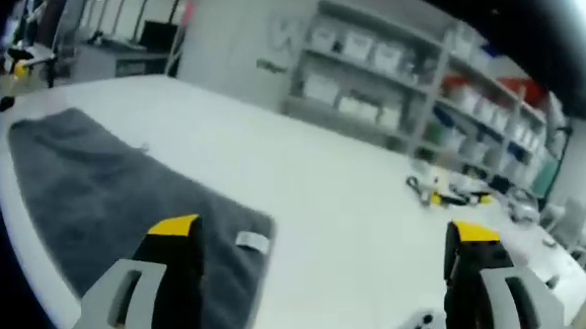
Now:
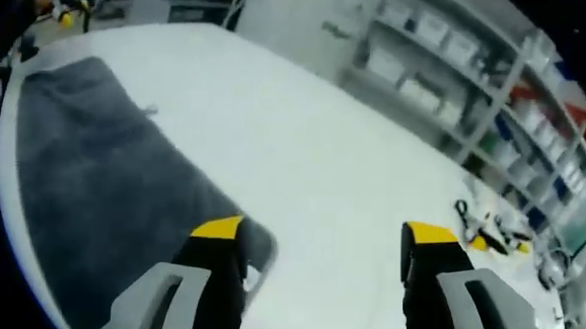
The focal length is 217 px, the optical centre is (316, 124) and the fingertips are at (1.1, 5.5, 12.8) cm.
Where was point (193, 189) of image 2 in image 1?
[203, 199]
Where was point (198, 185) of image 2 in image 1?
[205, 196]
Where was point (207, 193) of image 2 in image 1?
[216, 202]
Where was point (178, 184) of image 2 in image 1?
[190, 197]
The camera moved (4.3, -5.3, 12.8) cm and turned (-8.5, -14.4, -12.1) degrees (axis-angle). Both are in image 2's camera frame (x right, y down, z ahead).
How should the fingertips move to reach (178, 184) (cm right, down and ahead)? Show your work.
In image 1: (190, 197)
Lens distortion: noticeable, but triangulation still works here
Corrected for the turn = (190, 197) rotated by (8.5, 14.4, 12.1) degrees = (250, 138)
Shift in x = 250 - 178 = 72 px
Pixels from centre = 250 - 316 = -66 px
Depth = (focal length * move right - pixels from centre * move ahead) / shift = (217 * 4.3 - (-66) * 12.8) / 72 = (933.1 - (-844.8)) / 72 = 1777.9 / 72 = 24.7 cm
Right of the camera ~ -19.1 cm
Down from the camera ~ 8.3 cm
From the fingertips = (right, down, depth) - fingertips = (-19.1, 8.3, 24.7) - (1.1, 5.5, 12.8) = (-20.2, 2.8, 11.9) cm
Between the fingers? no
